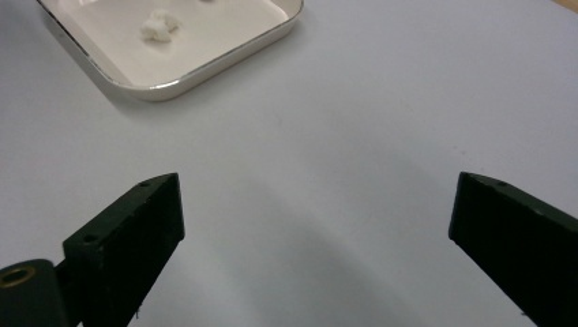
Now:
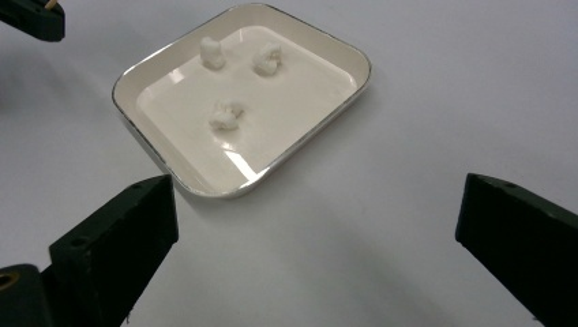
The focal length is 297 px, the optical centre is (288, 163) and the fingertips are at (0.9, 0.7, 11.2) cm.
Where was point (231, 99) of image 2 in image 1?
[165, 11]
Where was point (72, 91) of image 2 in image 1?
out of view
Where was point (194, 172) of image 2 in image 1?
[117, 71]
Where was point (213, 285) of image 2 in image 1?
[129, 172]
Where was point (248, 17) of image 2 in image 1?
out of view
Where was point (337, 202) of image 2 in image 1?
[257, 114]
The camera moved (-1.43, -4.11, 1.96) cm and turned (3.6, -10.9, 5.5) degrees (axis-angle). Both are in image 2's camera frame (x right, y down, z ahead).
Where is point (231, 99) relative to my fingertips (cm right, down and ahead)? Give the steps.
In image 1: (165, 11)
Lens distortion: small
Corrected for the turn = (165, 11) rotated by (-3.6, 10.9, -5.5) degrees = (218, 51)
Disparity in y = 51 - 99 = -48 px
Pixels from centre = 51 - 163 = -112 px
Depth = (focal length · move down - pixels from centre · move ahead) / disparity = (297 · (-4.11) - (-112) · 1.96) / (-48) = (-1220.67 - (-219.52)) / (-48) = -1001.15 / (-48) = 20.9 cm
Right of the camera = (x - centre x) · depth / focal length = (231 - 288) · 20.9 / 297 = -4.0 cm
Down from the camera = (y - centre y) · depth / focal length = (99 - 163) · 20.9 / 297 = -4.5 cm
From the fingertips = (right, down, depth) - fingertips = (-4.0, -4.5, 20.9) - (0.9, 0.7, 11.2) = (-4.9, -5.2, 9.7) cm
Would closing now pinch that exact spot? no
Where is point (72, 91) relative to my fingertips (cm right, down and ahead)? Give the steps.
In image 1: out of view, so can't triangulate
Depth by eye ≈ 25.1 cm
Right of the camera = (x - centre x) · depth / focal length = (72 - 288) · 25.1 / 297 = -18.3 cm
Down from the camera = (y - centre y) · depth / focal length = (91 - 163) · 25.1 / 297 = -6.1 cm
From the fingertips = (right, down, depth) - fingertips = (-18.3, -6.1, 25.1) - (0.9, 0.7, 11.2) = (-19.2, -6.8, 13.9) cm
Would closing now pinch that exact spot? no
